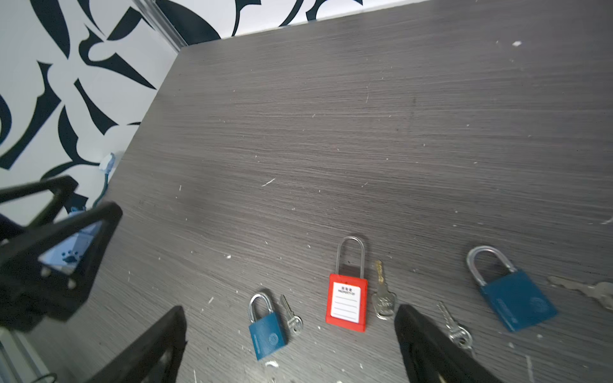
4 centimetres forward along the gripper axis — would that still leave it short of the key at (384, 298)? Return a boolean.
True
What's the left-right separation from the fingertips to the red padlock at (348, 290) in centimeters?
5.9 right
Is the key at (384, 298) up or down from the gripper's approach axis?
down
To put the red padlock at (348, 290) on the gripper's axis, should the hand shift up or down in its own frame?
down
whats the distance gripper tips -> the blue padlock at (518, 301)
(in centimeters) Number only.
20.6
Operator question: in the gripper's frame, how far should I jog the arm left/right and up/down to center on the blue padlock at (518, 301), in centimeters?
18.7 right / 6.5 down
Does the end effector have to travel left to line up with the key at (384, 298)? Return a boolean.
False
